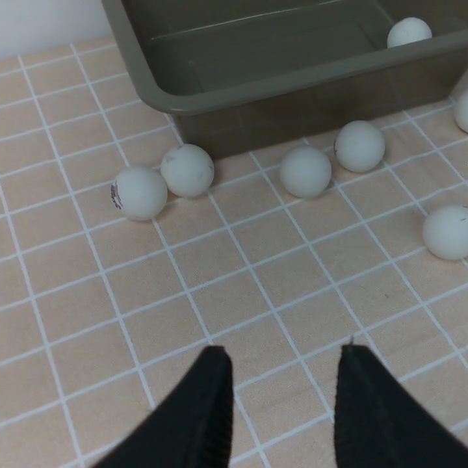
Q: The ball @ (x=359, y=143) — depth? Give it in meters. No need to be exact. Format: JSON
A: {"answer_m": 0.45}
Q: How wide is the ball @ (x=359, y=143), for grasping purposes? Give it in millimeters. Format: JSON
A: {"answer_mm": 39}
